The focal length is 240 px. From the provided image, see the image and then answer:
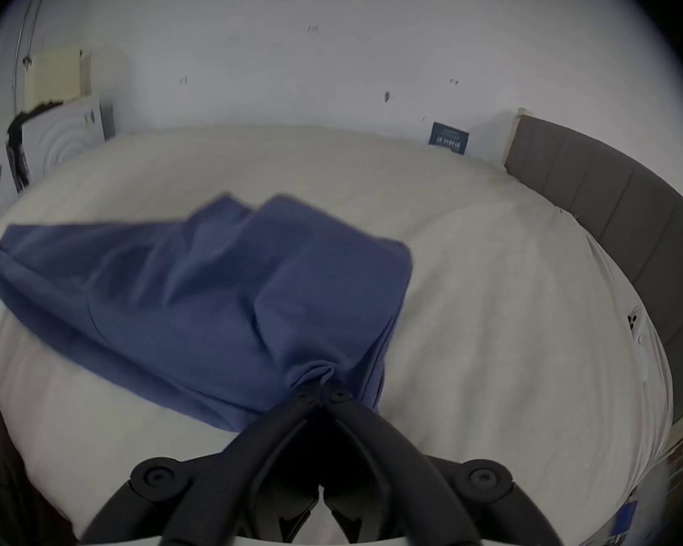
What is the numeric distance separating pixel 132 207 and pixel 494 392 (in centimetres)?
45.0

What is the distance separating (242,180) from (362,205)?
0.585 feet

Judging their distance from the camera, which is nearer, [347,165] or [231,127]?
[347,165]

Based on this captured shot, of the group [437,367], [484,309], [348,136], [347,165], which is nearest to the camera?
[437,367]

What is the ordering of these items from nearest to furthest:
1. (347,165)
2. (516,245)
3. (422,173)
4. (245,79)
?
(516,245), (347,165), (422,173), (245,79)

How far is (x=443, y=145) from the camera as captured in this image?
93.2 centimetres

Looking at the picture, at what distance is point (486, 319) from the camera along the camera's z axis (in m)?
0.181

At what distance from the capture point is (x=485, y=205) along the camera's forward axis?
36.7cm

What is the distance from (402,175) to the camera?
0.400 m

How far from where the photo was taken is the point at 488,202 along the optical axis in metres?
0.381

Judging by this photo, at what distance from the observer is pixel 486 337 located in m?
0.168

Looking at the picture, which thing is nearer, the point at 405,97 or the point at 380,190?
the point at 380,190

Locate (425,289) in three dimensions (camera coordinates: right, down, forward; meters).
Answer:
(0.073, 0.014, 0.196)

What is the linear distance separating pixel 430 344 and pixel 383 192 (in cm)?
23.5

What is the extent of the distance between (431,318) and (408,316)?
0.78 inches

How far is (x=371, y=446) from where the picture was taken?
0.196ft

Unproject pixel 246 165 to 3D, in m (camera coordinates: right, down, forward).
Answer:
(-0.160, -0.187, 0.358)

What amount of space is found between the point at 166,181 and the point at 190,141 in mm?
352

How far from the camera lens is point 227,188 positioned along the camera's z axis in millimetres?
287

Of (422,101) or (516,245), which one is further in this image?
(422,101)

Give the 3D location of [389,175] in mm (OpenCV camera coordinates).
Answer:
(86, -172, 389)

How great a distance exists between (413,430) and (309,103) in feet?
3.706

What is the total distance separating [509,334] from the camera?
0.172m
